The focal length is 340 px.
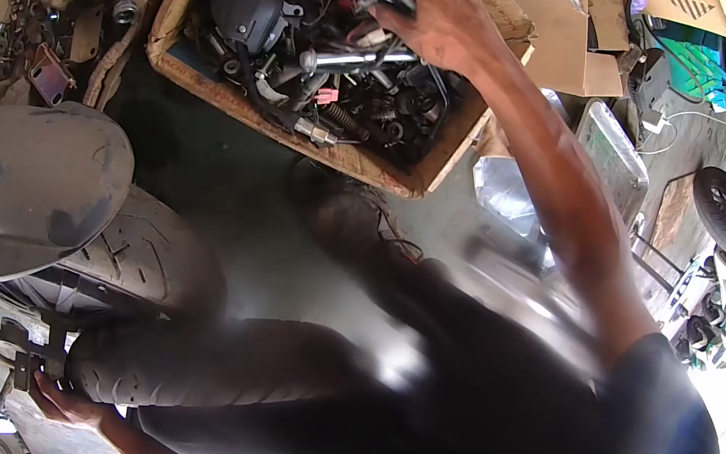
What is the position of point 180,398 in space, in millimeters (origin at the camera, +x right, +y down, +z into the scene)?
(-172, 170, 266)

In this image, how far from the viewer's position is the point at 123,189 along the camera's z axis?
0.19 metres

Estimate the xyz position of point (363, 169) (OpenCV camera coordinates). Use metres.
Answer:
(0.001, -0.066, 0.387)

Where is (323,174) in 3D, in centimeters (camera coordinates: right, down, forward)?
(-5.5, -7.4, 47.7)

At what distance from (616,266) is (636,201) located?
0.67 meters

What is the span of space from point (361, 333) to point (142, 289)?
2.079ft

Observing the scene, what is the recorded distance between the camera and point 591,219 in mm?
248

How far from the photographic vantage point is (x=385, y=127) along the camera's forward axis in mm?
424

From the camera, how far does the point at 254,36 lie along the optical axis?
0.930 feet

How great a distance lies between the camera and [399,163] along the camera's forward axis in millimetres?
435

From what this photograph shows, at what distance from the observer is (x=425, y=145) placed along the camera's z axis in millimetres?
426

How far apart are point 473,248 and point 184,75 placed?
22.92 inches

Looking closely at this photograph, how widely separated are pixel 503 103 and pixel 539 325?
74.5 centimetres

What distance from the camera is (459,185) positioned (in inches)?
21.94

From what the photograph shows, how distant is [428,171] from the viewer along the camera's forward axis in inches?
16.19

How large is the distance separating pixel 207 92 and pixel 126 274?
0.619 ft

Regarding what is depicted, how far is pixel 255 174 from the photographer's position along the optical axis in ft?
1.48
